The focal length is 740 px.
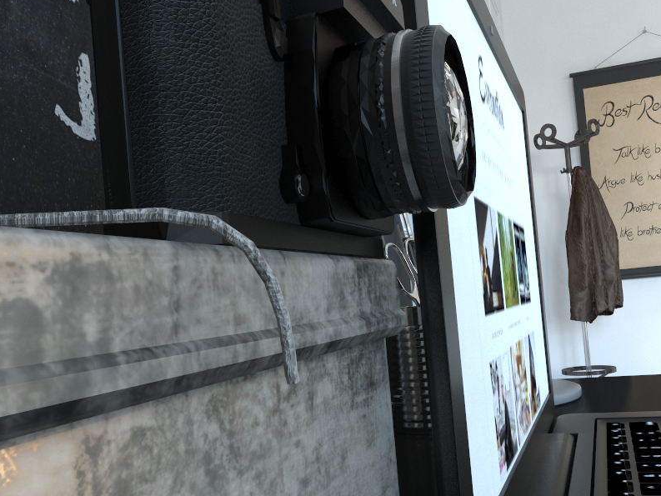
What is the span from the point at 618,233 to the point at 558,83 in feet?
2.91

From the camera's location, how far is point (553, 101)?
162 inches

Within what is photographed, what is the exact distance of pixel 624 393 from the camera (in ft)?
2.87

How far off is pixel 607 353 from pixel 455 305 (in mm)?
3996

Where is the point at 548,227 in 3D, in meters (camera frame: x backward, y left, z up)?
(-4.09, -1.21, 0.11)

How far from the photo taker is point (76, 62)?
60cm

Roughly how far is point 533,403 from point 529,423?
4cm

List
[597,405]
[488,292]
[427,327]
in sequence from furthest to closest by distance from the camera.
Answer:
[597,405]
[488,292]
[427,327]

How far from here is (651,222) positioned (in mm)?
3883

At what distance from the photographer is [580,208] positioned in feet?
11.5

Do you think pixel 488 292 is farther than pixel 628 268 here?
No

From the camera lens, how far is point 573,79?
4.04 m

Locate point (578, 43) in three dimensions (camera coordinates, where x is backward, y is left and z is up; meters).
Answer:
(-4.08, -1.35, 1.11)

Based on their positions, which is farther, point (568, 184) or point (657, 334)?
point (657, 334)

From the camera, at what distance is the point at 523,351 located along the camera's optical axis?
19.2 inches

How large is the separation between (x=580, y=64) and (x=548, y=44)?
0.68 feet

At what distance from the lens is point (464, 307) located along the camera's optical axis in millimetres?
300

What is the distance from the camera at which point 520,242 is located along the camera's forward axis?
538 mm

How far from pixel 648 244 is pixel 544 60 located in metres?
1.16

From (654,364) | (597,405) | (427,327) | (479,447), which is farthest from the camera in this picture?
(654,364)

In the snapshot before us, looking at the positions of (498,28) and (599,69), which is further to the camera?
(599,69)

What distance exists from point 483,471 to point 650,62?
4.09 metres

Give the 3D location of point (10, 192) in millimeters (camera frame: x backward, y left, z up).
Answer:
(-516, 222, 38)
